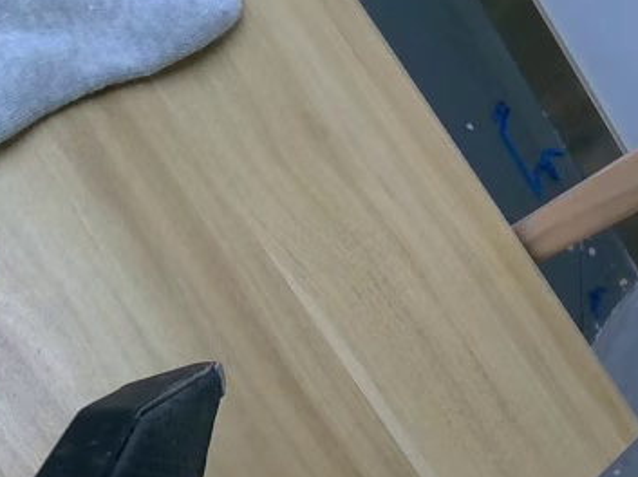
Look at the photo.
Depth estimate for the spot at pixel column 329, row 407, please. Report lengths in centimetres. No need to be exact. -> 26
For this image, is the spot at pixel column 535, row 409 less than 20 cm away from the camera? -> no
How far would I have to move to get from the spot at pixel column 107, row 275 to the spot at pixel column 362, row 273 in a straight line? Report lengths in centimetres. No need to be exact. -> 10
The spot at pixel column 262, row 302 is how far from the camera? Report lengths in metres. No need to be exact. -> 0.27
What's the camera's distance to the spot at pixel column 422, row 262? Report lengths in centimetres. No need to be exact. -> 29
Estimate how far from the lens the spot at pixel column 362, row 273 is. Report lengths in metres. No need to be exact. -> 0.28
